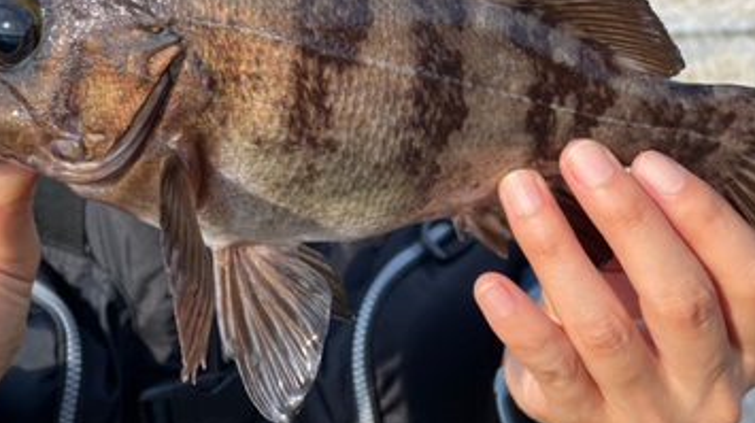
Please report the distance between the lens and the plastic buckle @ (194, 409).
525 millimeters

